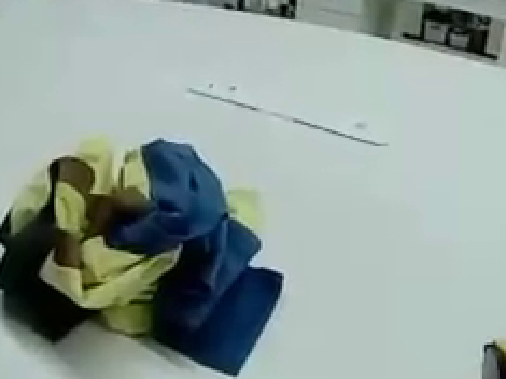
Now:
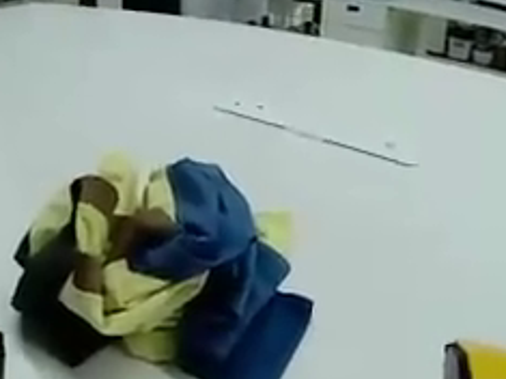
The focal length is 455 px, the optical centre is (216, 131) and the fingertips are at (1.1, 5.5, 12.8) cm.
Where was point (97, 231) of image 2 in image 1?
[75, 209]
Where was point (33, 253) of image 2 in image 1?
[14, 232]
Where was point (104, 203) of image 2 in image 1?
[81, 183]
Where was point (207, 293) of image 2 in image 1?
[181, 267]
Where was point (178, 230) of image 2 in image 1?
[152, 208]
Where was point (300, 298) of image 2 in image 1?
[271, 272]
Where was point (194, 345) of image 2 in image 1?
[169, 317]
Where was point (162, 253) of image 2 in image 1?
[137, 229]
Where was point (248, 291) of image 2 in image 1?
[219, 265]
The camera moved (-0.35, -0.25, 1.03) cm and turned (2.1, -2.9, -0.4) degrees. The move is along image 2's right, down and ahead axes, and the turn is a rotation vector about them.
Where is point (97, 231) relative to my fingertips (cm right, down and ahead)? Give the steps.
Same point in image 1: (75, 209)
Lens distortion: small
Without the rotation = (75, 209) rotated by (-2.1, 2.9, 0.4) degrees = (98, 224)
Shift in y = 224 - 231 = -7 px, too small to triangulate
Depth by eye ≈ 23.4 cm
Right of the camera ≈ -6.3 cm
Down from the camera ≈ 5.3 cm
From the fingertips = (right, down, depth) - fingertips = (-6.3, 5.3, 23.4) - (1.1, 5.5, 12.8) = (-7.4, -0.2, 10.6) cm
Is that point where the fingertips would close? no
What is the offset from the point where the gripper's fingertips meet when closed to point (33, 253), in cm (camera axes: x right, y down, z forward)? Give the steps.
Same point in image 1: (14, 232)
Lens distortion: too large to triangulate
Depth by eye ≈ 26.2 cm
Right of the camera ≈ -11.5 cm
Down from the camera ≈ 7.6 cm
From the fingertips = (right, down, depth) - fingertips = (-11.5, 7.6, 26.2) - (1.1, 5.5, 12.8) = (-12.6, 2.1, 13.4) cm
Is that point where the fingertips would close? no
